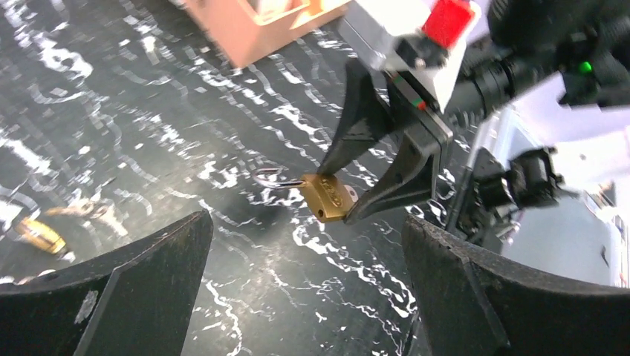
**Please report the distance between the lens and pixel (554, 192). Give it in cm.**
It's 46.5 centimeters away.

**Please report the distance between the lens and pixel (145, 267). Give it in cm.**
About 9.1 centimeters from the camera.

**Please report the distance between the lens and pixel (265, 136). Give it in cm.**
It's about 41.6 centimeters away.

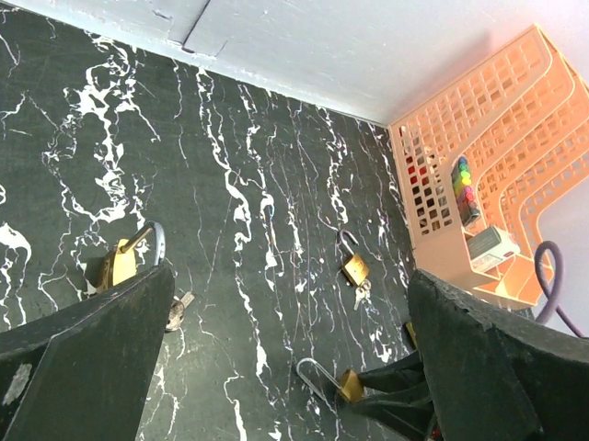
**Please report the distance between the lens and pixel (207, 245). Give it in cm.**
It's 40.3 centimeters away.

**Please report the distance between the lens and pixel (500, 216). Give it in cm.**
About 70.6 centimeters from the camera.

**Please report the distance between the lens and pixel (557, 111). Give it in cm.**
It's about 67.1 centimeters away.

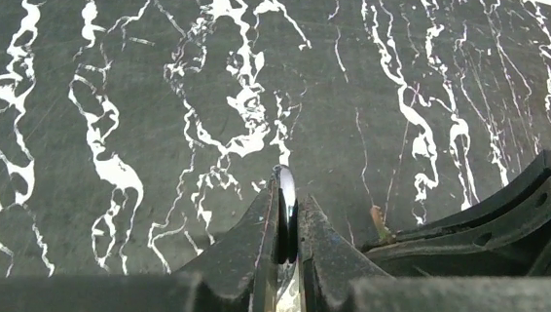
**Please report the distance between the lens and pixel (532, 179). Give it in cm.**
It's 19.3 centimeters away.

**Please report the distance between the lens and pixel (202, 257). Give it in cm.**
About 9.3 centimeters from the camera.

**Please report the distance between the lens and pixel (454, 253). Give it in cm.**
It's about 20.6 centimeters away.

